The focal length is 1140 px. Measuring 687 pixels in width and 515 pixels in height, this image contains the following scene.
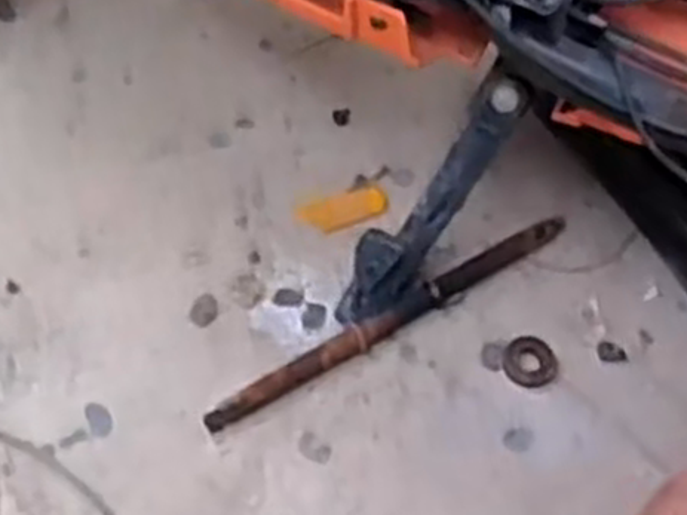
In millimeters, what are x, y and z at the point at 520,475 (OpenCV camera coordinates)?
(111, 137, 726)

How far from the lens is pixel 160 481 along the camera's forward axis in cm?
69.8

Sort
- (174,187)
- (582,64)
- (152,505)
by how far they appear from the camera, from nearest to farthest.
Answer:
(582,64) < (152,505) < (174,187)

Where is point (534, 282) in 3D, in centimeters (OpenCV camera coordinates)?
(13.2, 1.7, 79.4)

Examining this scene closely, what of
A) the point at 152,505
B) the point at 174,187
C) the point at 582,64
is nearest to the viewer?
the point at 582,64

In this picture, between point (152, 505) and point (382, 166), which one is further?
point (382, 166)

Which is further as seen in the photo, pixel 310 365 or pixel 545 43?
pixel 310 365

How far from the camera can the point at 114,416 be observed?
0.715 m

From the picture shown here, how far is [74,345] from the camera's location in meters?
0.735

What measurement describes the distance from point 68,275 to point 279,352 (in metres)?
0.151

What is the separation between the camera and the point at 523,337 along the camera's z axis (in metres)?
0.770

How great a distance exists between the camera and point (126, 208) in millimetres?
788

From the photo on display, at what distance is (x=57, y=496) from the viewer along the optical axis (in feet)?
2.252

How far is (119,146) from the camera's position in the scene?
2.666ft

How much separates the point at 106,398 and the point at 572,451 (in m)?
0.298

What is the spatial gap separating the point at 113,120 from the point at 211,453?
26.3 cm

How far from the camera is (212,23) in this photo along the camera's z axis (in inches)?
34.69

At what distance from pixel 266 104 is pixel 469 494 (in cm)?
32.0

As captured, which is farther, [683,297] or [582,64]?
[683,297]

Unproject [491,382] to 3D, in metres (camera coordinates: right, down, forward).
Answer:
(0.097, 0.081, 0.752)

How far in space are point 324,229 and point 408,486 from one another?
7.48 inches

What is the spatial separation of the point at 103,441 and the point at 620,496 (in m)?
0.326

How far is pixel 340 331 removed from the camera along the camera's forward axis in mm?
746
